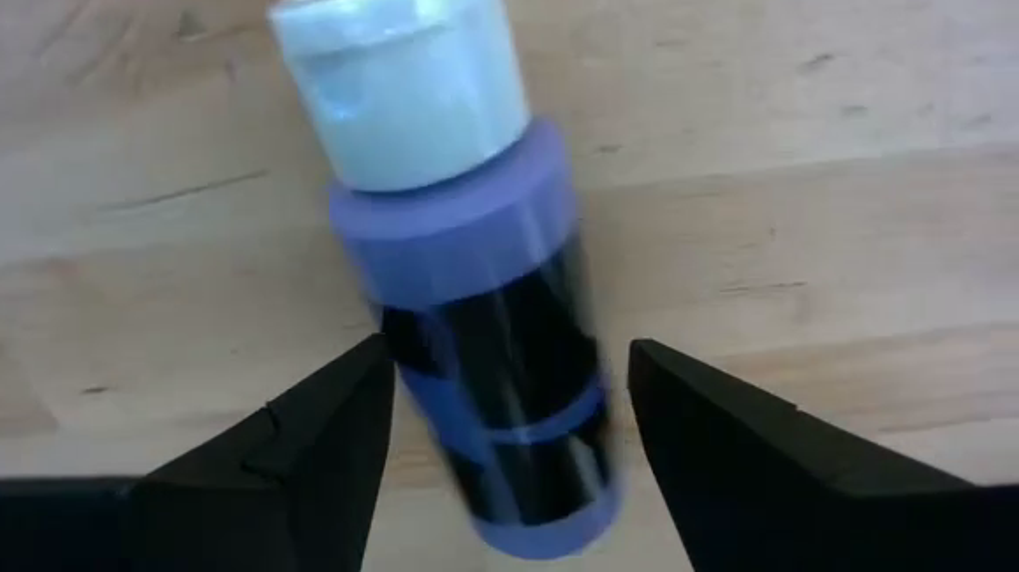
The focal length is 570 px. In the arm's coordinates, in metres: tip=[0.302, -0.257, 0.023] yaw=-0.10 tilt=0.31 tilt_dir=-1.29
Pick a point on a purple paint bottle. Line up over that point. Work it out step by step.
Purple paint bottle: at (483, 315)
Spot straight below the gripper: (513, 360)
Offset right in the picture ≈ -0.009 m
Offset up in the picture ≈ 0.027 m
Picture right, in the arm's axes = (cos(yaw), sin(yaw)) = (cos(-0.10), sin(-0.10)) = (0.995, -0.100)
Picture up, in the arm's axes = (-sin(yaw), cos(yaw)) = (0.100, 0.995)
Move = offset right × picture right + offset up × picture up = -0.009 × (0.995, -0.100) + 0.027 × (0.100, 0.995) = (-0.006, 0.028) m
Target = tip + move = (0.302, -0.257) + (-0.006, 0.028) = (0.296, -0.229) m
Length of the move = √((-0.006)² + 0.028²) = 0.029 m
Already lined up (within 0.02 m)? 0.029 ≥ 0.02, so no
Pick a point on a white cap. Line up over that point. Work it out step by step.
White cap: at (405, 62)
Spot straight below the gripper: (513, 360)
Offset right in the picture ≈ -0.017 m
Offset up in the picture ≈ 0.060 m
Picture right, in the arm's axes = (cos(yaw), sin(yaw)) = (cos(-0.10), sin(-0.10)) = (0.995, -0.100)
Picture up, in the arm's axes = (-sin(yaw), cos(yaw)) = (0.100, 0.995)
Move = offset right × picture right + offset up × picture up = -0.017 × (0.995, -0.100) + 0.060 × (0.100, 0.995) = (-0.011, 0.061) m
Target = tip + move = (0.302, -0.257) + (-0.011, 0.061) = (0.291, -0.196) m
Length of the move = √((-0.011)² + 0.061²) = 0.062 m
Already lined up (within 0.02 m)? 0.062 ≥ 0.02, so no
